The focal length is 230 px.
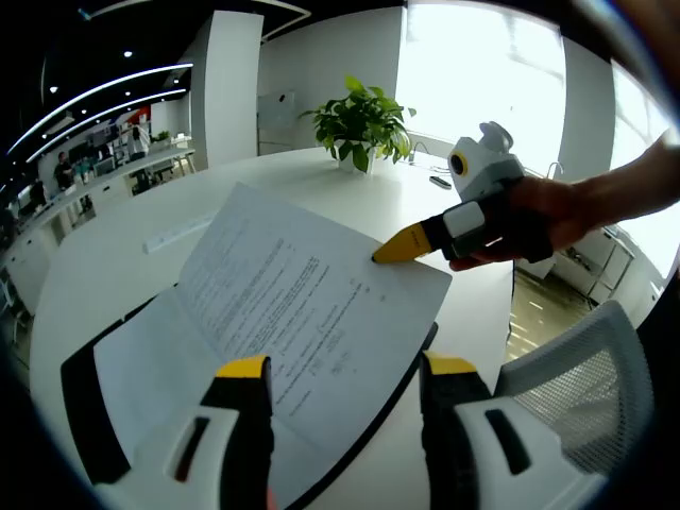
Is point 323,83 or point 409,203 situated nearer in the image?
point 409,203

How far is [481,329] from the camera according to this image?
0.242 m

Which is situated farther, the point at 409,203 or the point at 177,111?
the point at 177,111

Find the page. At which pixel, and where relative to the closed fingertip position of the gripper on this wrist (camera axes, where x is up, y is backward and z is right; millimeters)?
(308, 296), offset (23, -73, -34)

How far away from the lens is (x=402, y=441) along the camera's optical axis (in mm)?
138

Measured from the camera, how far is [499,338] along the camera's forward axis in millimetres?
228

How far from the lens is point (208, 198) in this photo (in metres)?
0.549

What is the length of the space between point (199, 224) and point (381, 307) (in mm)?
441

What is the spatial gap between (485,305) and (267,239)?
1.010ft

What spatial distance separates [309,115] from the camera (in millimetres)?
2611

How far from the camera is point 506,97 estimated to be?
131.3 centimetres

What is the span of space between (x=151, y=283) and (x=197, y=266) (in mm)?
119

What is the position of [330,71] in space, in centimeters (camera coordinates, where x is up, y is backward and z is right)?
(234.3, -216.2, -16.6)

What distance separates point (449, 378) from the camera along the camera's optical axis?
0.078 metres

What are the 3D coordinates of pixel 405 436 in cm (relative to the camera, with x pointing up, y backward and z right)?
(-15.8, -14.3, 5.3)

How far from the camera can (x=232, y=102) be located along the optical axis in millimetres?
2006

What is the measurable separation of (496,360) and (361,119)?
2.427 feet

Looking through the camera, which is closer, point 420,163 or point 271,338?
point 271,338
